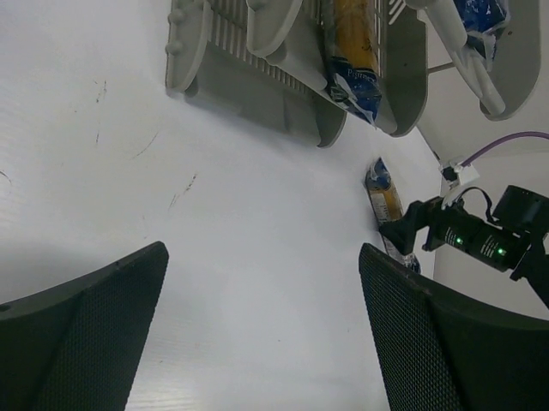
**Question:** How far does the surface at x=418, y=181 lie from the point of view of this shot?
[A] 810 mm [B] 1629 mm [C] 402 mm [D] 200 mm
**Answer:** [A] 810 mm

**Question:** For this photo, is the surface at x=141, y=177 or the surface at x=425, y=164 closer to the camera?
[A] the surface at x=141, y=177 [B] the surface at x=425, y=164
**Answer:** [A] the surface at x=141, y=177

**Question:** What distance is the surface at x=462, y=152 from the camera at?
[A] 921 mm [B] 1451 mm
**Answer:** [A] 921 mm

**Question:** What's the distance from my viewpoint to the surface at x=65, y=290?
[A] 54 mm [B] 92 mm
**Answer:** [B] 92 mm

**Question:** depth from camera for the surface at x=375, y=214
[A] 621 mm [B] 351 mm [C] 1098 mm [D] 1943 mm
**Answer:** [A] 621 mm

**Question:** Report the depth value at the surface at x=27, y=274.
[A] 35 mm [B] 120 mm [C] 223 mm [D] 65 mm
**Answer:** [C] 223 mm

